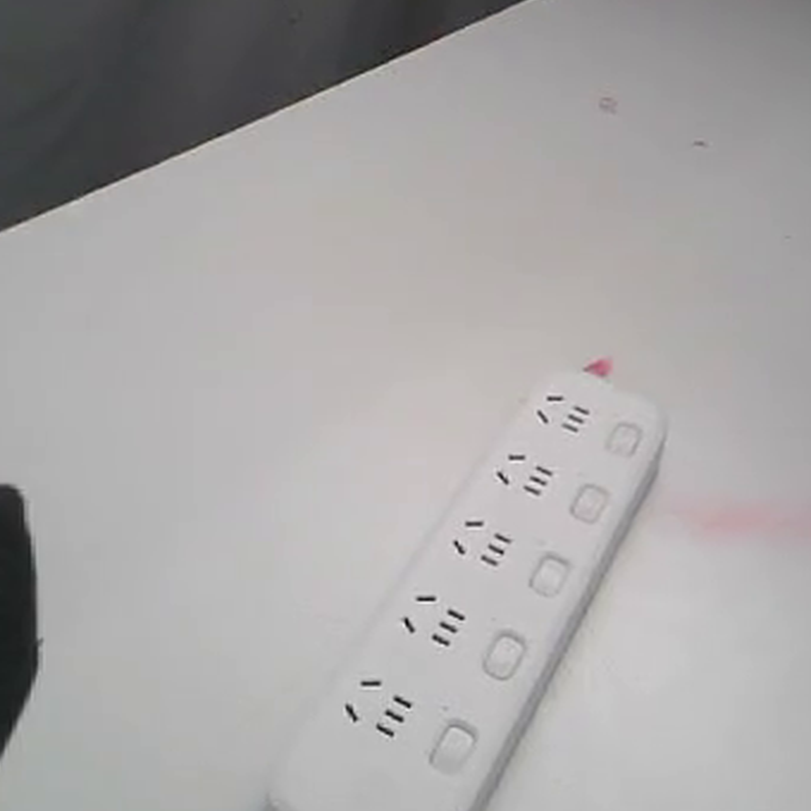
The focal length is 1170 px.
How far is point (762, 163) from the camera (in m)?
0.792
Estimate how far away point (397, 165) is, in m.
0.759
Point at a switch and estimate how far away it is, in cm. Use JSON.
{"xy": [506, 654], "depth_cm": 47.3}
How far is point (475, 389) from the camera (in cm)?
61.9
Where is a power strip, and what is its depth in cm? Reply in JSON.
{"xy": [389, 774], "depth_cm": 43.2}
